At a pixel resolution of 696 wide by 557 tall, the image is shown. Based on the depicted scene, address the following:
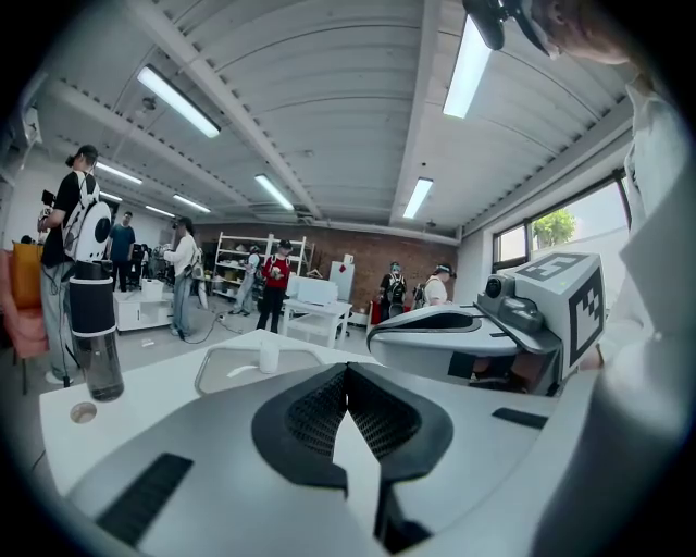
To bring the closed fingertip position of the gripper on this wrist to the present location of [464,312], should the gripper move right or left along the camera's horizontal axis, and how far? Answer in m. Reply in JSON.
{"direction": "right", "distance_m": 0.103}

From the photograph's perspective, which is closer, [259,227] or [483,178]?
[483,178]

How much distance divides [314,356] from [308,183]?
3405 millimetres

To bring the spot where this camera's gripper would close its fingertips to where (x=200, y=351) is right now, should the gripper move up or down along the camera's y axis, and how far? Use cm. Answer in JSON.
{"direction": "down", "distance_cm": 17.6}

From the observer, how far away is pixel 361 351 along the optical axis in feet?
8.652

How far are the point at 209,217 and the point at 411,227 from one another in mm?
7051

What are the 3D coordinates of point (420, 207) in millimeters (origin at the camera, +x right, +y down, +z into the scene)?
(1569, -1562, 3199)

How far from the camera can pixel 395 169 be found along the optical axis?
2.270 m

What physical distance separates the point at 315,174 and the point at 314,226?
1.886 metres

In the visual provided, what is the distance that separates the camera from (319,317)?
79.83 inches

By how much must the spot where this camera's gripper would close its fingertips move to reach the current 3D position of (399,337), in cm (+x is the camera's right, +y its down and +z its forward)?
(2.9, -1.2, 0.0)

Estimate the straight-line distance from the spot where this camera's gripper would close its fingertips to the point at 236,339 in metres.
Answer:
0.663

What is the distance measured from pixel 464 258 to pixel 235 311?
18.413ft

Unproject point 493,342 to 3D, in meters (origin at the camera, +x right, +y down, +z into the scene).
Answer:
(0.099, 0.042, 0.086)

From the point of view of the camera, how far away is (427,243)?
4.068m

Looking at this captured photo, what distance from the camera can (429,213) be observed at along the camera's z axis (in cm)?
338.2

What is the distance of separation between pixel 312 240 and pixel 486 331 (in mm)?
4665

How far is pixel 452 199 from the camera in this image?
2629 millimetres

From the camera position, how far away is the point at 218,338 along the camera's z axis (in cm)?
200.7

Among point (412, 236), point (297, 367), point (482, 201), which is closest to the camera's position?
point (297, 367)

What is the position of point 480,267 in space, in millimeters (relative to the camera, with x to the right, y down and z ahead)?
(2770, -269, 2888)

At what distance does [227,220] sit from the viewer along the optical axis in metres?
4.888

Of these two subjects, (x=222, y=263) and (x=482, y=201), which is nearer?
(x=482, y=201)

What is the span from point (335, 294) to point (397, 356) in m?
1.716

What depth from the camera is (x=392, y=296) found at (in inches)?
121.30

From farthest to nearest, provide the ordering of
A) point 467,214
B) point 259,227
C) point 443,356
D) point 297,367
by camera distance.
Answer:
point 259,227 > point 467,214 > point 297,367 > point 443,356

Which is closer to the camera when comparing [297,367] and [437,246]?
[297,367]
